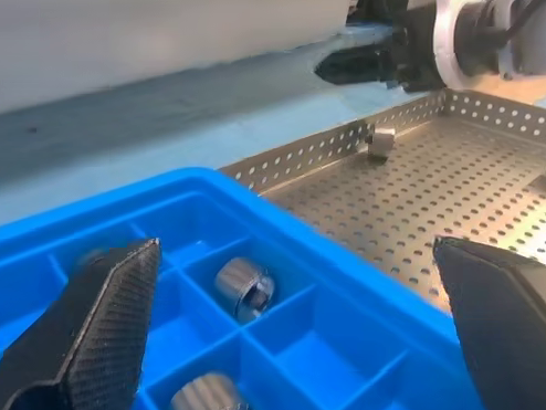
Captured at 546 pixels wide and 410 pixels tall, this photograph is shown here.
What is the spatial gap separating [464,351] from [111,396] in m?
0.07

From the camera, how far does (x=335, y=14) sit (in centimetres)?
80.8

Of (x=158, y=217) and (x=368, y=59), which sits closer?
(x=158, y=217)

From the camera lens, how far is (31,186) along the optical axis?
15.05 inches

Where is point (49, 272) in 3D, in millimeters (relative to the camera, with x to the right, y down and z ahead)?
(-127, 38, 237)

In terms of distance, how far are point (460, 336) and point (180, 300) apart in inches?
7.04

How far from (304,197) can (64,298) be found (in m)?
0.32

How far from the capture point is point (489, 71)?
1.009 feet

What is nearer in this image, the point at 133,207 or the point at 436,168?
the point at 133,207

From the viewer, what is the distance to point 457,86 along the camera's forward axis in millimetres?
322

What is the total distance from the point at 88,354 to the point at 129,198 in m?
0.21

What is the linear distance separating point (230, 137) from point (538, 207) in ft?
1.01

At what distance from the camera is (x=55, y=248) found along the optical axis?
236 millimetres

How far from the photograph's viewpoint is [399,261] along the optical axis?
0.31 meters

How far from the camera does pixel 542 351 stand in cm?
6.9

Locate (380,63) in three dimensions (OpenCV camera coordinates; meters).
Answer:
(0.087, -0.115, 0.358)

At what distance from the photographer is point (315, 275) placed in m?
0.24

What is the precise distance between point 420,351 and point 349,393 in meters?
0.04

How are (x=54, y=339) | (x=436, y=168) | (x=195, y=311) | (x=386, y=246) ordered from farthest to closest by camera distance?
1. (x=436, y=168)
2. (x=386, y=246)
3. (x=195, y=311)
4. (x=54, y=339)

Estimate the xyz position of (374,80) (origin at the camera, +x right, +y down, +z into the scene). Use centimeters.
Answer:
(8.5, -10.7, 37.7)

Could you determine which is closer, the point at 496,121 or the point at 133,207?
the point at 133,207

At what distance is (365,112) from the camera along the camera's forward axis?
1.891 ft

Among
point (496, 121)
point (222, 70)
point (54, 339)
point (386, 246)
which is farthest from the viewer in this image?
point (222, 70)
